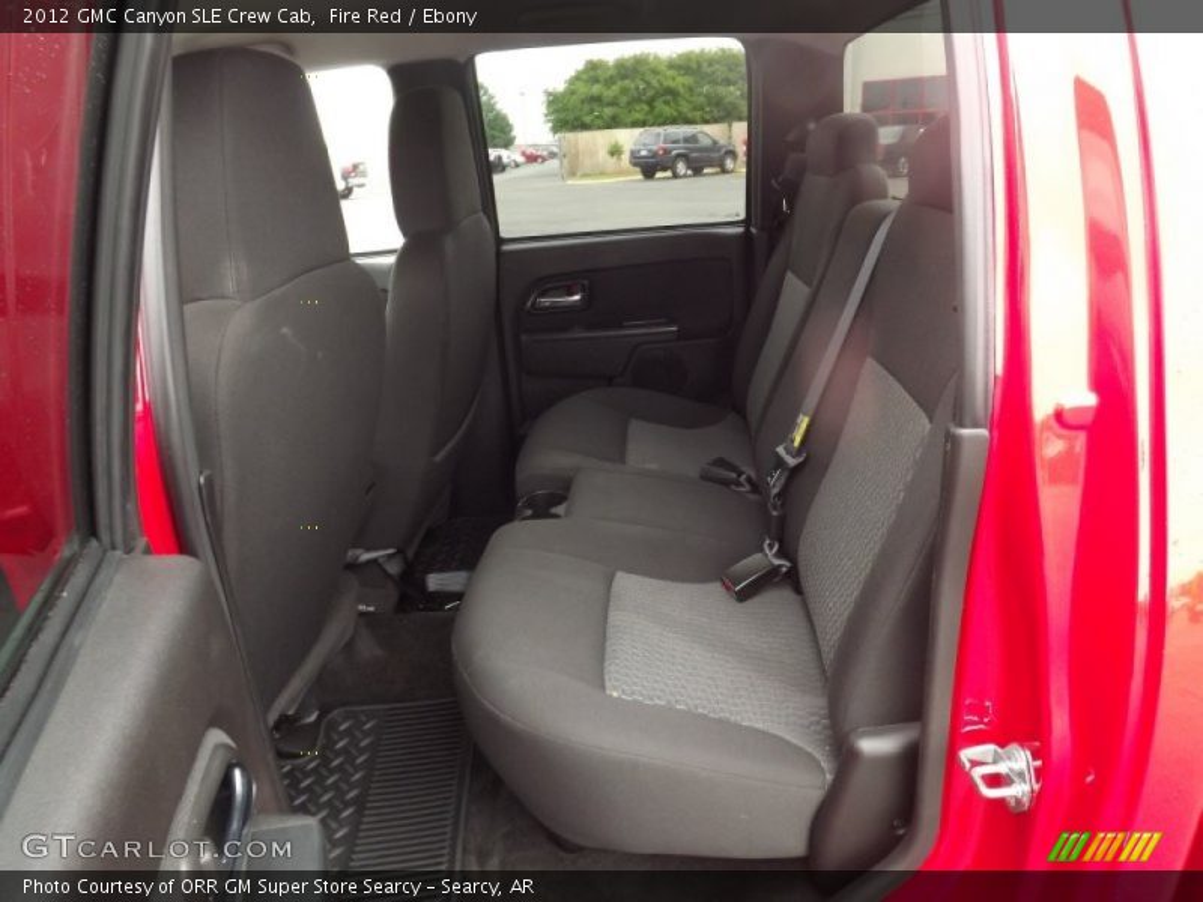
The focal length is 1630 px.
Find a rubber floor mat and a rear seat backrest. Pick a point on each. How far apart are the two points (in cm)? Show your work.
Rubber floor mat: at (387, 785), depth ≈ 226.0 cm
Rear seat backrest: at (881, 454), depth ≈ 201.5 cm
Gap across the image ≈ 79.1 cm
Depth gap = 226.0 − 201.5 = 24.5 cm
Straight-line distance = √(gap across the image² + depth gap²) = √(79.1² + 24.5²) = 82.8 cm
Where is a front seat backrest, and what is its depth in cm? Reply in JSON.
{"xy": [272, 352], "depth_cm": 182.1}
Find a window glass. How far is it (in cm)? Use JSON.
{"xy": [615, 134], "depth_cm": 332.1}
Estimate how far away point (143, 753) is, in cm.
139.0
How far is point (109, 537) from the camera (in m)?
1.503
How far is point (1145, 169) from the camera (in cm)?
150.4
